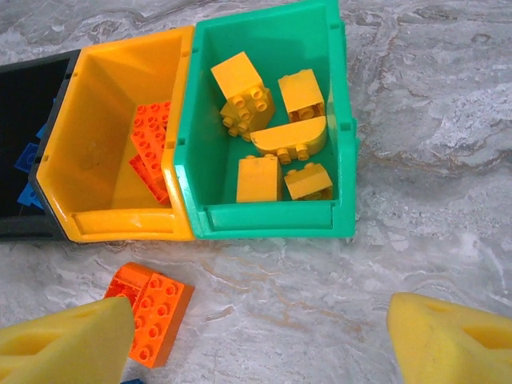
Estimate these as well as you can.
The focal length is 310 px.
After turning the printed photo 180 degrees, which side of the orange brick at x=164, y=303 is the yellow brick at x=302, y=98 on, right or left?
left
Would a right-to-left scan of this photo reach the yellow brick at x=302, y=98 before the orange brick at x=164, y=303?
yes
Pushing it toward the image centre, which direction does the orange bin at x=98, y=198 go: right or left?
right
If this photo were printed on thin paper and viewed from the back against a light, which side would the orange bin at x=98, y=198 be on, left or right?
right
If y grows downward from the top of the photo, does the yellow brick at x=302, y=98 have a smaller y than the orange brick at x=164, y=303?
yes
